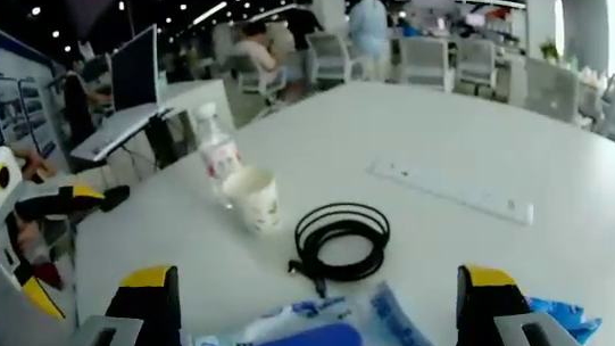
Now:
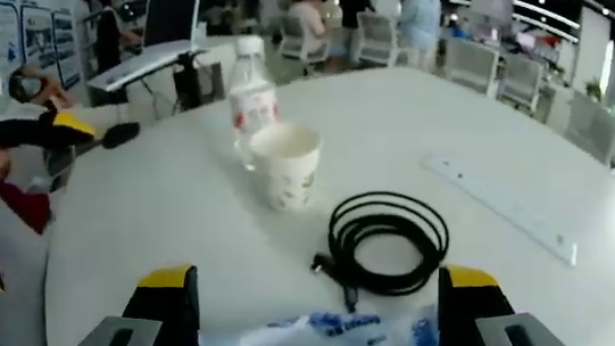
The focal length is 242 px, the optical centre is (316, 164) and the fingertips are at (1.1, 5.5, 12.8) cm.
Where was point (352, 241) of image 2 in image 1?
[315, 246]
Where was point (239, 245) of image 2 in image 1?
[230, 265]
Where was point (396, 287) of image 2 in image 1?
[355, 273]
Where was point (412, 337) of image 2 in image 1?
[372, 308]
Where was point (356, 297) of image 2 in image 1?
[324, 286]
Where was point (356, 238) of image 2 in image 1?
[318, 243]
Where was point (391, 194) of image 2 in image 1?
[339, 203]
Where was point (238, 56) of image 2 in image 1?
[199, 120]
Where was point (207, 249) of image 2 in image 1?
[206, 273]
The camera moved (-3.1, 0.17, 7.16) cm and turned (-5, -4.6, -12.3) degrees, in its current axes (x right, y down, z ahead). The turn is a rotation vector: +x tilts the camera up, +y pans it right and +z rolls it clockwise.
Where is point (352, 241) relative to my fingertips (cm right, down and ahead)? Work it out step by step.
In image 1: (315, 246)
Lens distortion: too large to triangulate
Depth: about 21.3 cm
Right of the camera: about 3.3 cm
Down from the camera: about 7.1 cm
From the fingertips = (right, down, depth) - fingertips = (3.3, 7.1, 21.3) - (1.1, 5.5, 12.8) = (2.2, 1.6, 8.5) cm
Between the fingers? no
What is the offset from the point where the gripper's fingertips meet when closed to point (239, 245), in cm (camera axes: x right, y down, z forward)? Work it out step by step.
In image 1: (230, 265)
Lens distortion: too large to triangulate
Depth: about 22.3 cm
Right of the camera: about -7.7 cm
Down from the camera: about 8.1 cm
From the fingertips = (right, down, depth) - fingertips = (-7.7, 8.1, 22.3) - (1.1, 5.5, 12.8) = (-8.8, 2.6, 9.5) cm
Between the fingers? no
